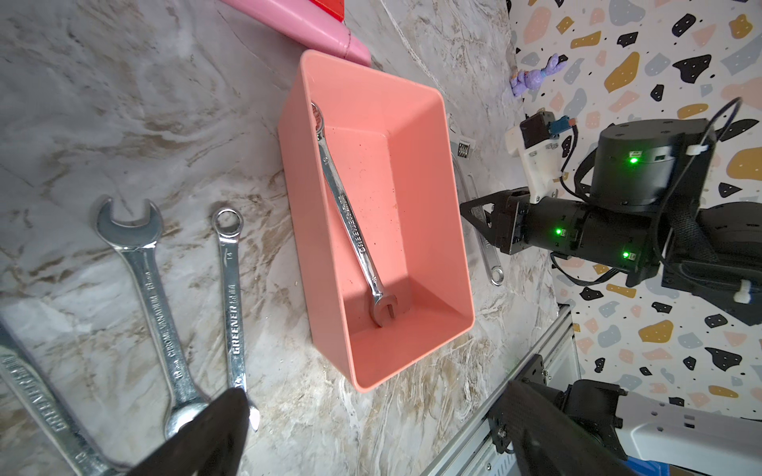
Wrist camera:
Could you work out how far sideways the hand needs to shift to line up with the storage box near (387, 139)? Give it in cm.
right: 1.3 centimeters
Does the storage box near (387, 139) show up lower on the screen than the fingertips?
no
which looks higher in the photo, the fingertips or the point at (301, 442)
the fingertips
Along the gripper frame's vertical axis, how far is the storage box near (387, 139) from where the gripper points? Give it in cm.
up: 5.0 centimeters
